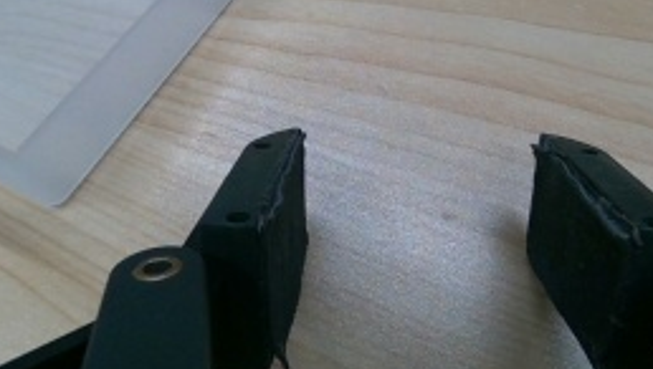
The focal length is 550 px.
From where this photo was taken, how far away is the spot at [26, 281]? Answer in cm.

approximately 11.0 cm

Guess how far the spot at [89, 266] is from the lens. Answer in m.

approximately 0.111 m

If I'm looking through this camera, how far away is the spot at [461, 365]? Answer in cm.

approximately 9.7 cm

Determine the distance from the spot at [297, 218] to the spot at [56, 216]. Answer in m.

approximately 0.057 m

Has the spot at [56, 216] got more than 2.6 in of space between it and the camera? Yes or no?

yes

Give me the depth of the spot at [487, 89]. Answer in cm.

approximately 12.4 cm

